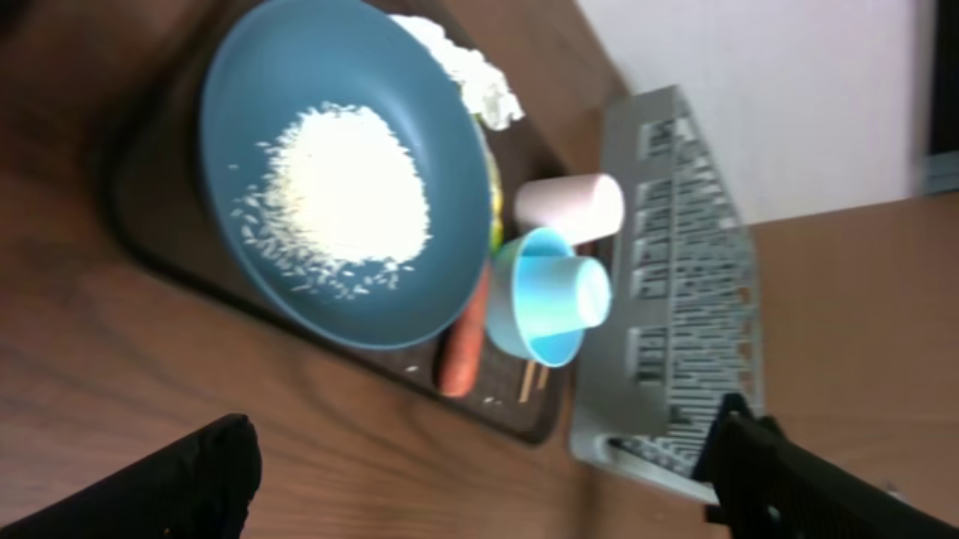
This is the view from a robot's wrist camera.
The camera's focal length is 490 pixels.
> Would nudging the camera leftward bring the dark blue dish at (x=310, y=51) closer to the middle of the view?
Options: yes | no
yes
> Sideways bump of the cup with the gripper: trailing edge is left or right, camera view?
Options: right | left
left
